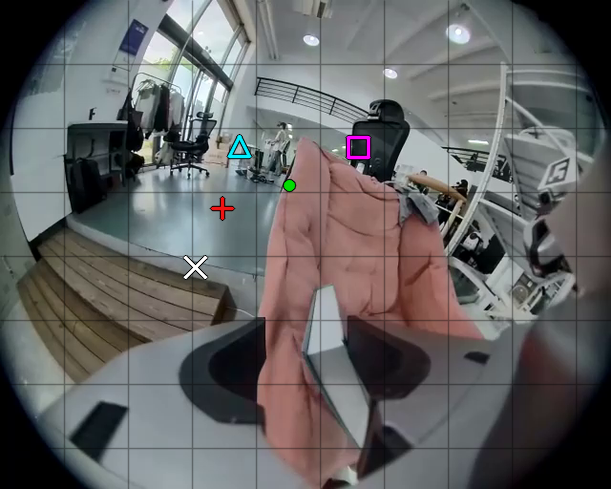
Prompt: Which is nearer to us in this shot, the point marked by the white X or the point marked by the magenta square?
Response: point marked by the white X

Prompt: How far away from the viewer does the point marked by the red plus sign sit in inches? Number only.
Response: 46.2

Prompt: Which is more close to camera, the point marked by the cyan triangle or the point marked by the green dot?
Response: point marked by the green dot

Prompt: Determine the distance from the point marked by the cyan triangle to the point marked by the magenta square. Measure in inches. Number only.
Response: 154.4

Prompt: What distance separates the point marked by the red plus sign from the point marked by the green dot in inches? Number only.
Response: 45.0

